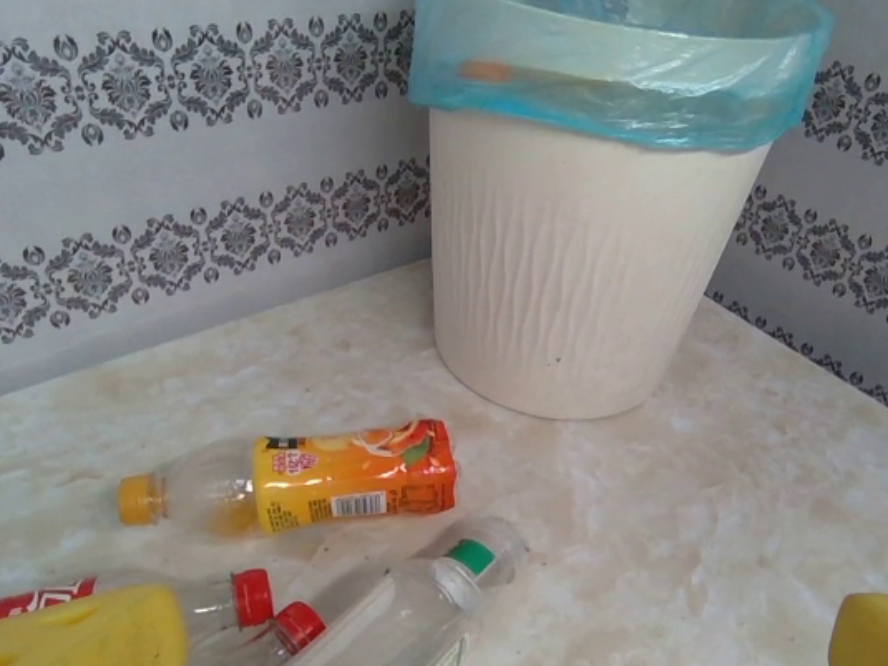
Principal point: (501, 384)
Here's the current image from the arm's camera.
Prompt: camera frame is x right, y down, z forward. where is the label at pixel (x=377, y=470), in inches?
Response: (-3.0, 2.1, 16.1)

